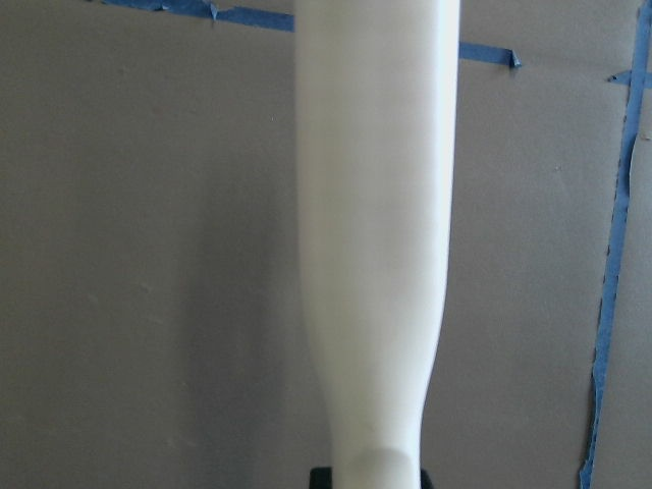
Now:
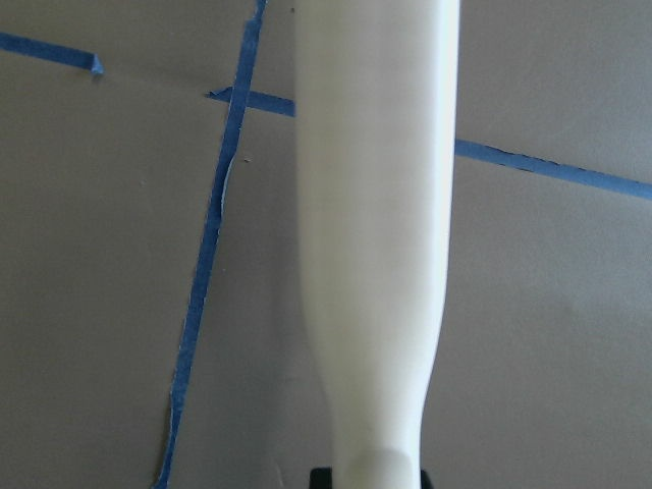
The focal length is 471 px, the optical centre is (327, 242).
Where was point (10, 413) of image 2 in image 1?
[447, 407]
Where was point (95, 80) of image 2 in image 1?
[511, 75]
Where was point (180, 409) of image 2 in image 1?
[602, 388]
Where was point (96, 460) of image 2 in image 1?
[527, 449]
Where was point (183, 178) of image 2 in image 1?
[594, 160]
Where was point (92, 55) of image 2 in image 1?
[510, 51]
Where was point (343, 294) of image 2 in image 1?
moved
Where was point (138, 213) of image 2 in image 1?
[555, 197]
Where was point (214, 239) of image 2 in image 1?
[623, 217]
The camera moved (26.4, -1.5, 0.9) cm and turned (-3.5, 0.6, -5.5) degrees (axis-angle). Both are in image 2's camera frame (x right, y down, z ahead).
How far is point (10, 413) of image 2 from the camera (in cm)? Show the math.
In image 1: (447, 407)
Lens distortion: small
Corrected for the turn = (447, 407) rotated by (3.5, -0.6, 5.5) degrees = (425, 385)
Shift in x = 425 - 10 = 415 px
Pixels from centre = 425 - 327 = 98 px
Depth = (focal length * move right - pixels from centre * move ahead) / shift = (471 * 26.4 - 98 * 0.9) / 415 = (12434.4 - 88.2) / 415 = 12346.2 / 415 = 29.7 cm
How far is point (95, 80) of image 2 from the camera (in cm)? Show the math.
In image 1: (511, 75)
Lens distortion: small
Corrected for the turn = (511, 75) rotated by (3.5, -0.6, 5.5) degrees = (526, 61)
Shift in x = 526 - 95 = 431 px
Pixels from centre = 526 - 327 = 199 px
Depth = (focal length * move right - pixels from centre * move ahead) / shift = (471 * 26.4 - 199 * 0.9) / 431 = (12434.4 - 179.1) / 431 = 12255.3 / 431 = 28.4 cm
